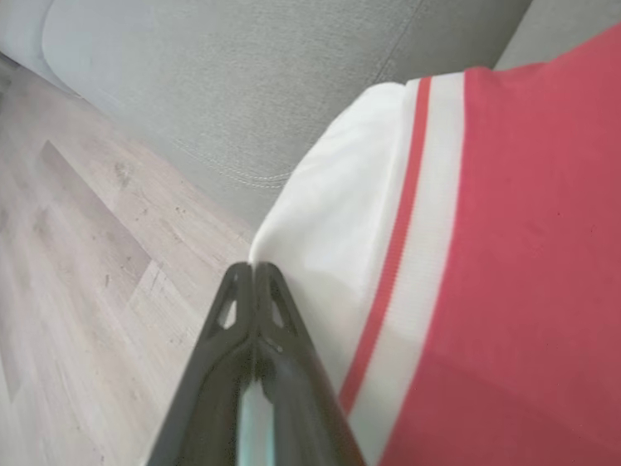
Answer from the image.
**How much distance separates the camera from point (60,233) (centimetres)?**
132.2 centimetres.

**How much distance separates the camera from point (35,188) (centimetres)?**
160.3 centimetres.

**How much distance separates the camera from point (255,202) (centimetres)?**
38.8 centimetres.

**How much distance separates the camera from point (134,235) (centimetres)?**
104.5 centimetres.

